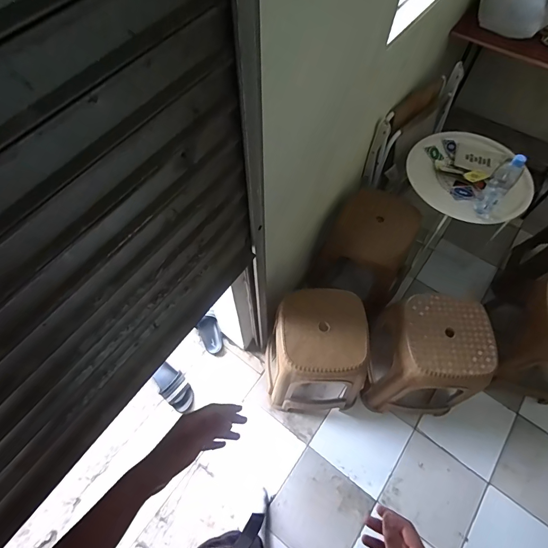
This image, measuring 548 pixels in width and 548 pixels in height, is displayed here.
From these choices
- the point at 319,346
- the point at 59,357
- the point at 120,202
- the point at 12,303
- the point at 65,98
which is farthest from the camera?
the point at 319,346

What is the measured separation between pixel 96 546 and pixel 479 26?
192.5 centimetres

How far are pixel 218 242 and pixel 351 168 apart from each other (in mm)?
832

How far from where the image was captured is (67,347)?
489 millimetres

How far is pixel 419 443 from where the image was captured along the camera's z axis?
4.536ft

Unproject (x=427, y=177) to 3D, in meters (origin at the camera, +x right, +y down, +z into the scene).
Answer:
(0.577, -0.362, 1.358)

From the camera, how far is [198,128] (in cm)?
47.2

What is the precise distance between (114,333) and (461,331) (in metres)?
0.997

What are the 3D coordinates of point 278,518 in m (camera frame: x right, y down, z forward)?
(0.016, 0.841, 1.259)

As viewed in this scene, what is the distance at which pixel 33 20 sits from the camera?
0.844 feet

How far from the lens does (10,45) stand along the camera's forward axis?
0.254 metres

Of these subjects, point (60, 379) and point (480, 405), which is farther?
point (480, 405)

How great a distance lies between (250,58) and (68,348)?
45.1 centimetres

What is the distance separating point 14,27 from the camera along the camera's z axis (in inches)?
9.82

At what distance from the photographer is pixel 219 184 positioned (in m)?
0.590

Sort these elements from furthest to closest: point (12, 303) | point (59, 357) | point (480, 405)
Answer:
point (480, 405), point (59, 357), point (12, 303)

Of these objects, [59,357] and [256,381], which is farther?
[256,381]

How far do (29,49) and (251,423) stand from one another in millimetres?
1358

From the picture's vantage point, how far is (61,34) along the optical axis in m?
0.280

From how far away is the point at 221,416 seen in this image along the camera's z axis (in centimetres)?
54.4

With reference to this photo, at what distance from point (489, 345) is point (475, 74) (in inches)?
57.56

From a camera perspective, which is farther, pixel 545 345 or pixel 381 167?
pixel 381 167

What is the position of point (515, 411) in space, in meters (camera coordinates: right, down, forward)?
(0.943, 0.537, 1.426)
